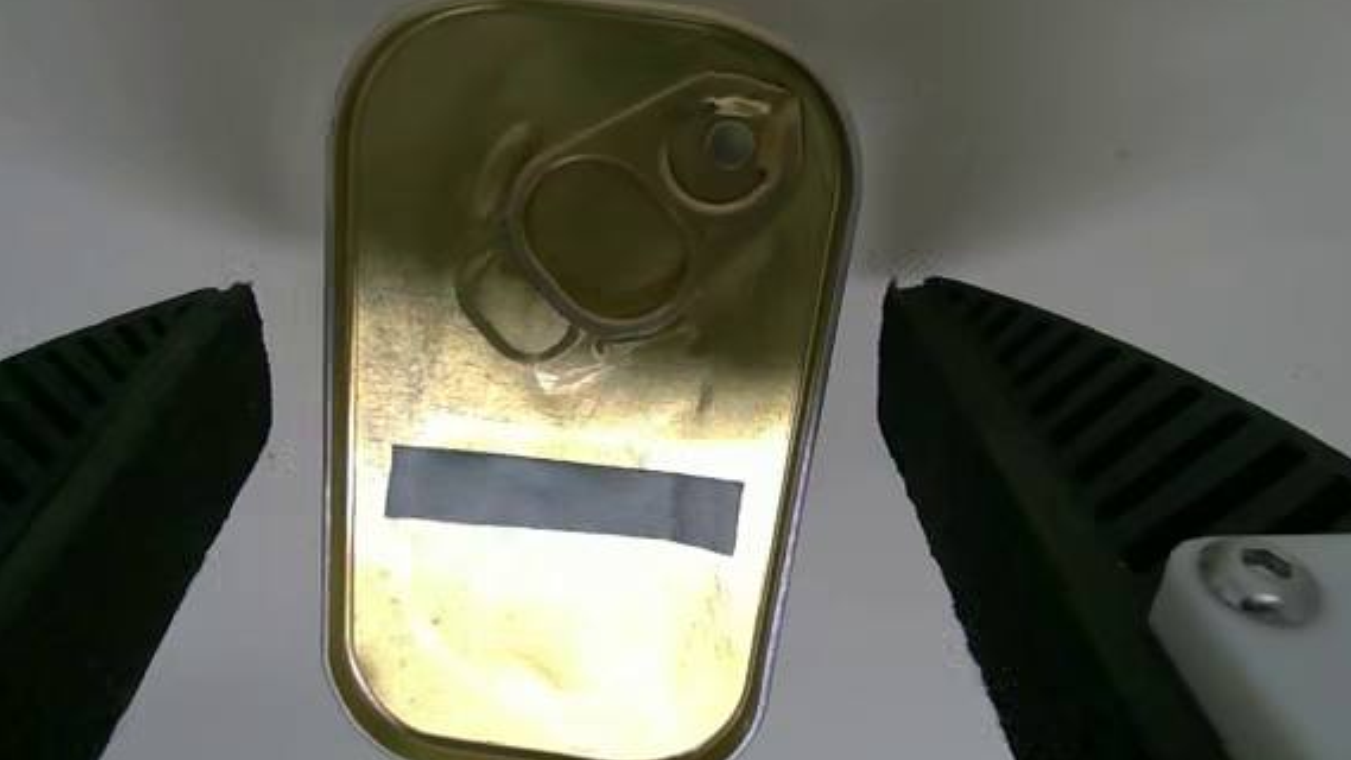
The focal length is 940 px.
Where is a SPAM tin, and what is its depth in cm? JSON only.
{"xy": [568, 628], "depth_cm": 11.8}
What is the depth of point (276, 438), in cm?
16.7
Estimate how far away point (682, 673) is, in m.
0.119
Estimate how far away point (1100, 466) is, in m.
0.079
